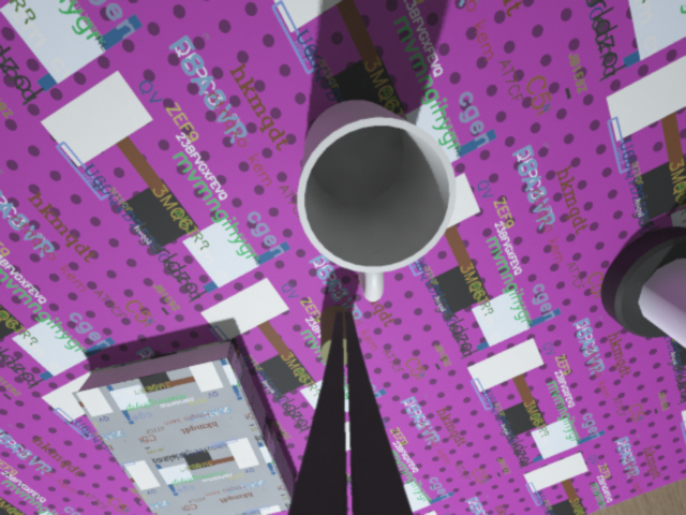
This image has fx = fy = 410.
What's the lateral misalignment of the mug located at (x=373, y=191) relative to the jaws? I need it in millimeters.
23 mm to the right
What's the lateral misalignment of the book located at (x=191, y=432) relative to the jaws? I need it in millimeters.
122 mm to the left
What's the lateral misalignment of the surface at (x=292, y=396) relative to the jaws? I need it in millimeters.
42 mm to the left
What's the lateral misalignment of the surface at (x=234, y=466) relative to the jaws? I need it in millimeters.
92 mm to the left
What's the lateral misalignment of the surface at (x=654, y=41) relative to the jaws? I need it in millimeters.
196 mm to the right
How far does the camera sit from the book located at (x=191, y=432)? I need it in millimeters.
~332 mm
